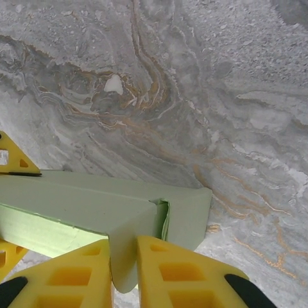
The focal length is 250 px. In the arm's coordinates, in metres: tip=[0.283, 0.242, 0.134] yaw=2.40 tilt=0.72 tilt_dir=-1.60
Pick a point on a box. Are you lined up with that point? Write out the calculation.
Box: at (70, 205)
Where the gripper would land if lowered vertically: (125, 249)
Offset right in the image ≈ -0.025 m
Offset up in the image ≈ 0.015 m
Image right, in the arm's axes = (cos(yaw), sin(yaw)) = (cos(2.40), sin(2.40)) = (-0.737, 0.675)
Image up, in the arm's axes = (-sin(yaw), cos(yaw)) = (-0.675, -0.737)
Move = offset right × image right + offset up × image up = -0.025 × (-0.737, 0.675) + 0.015 × (-0.675, -0.737) = (0.008, -0.028) m
New position = tip + move = (0.283, 0.242) + (0.008, -0.028) = (0.291, 0.214) m
Length of the move = √(0.008² + (-0.028)²) = 0.029 m
Lined up (within 0.02 m)? 0.029 ≥ 0.02, so no
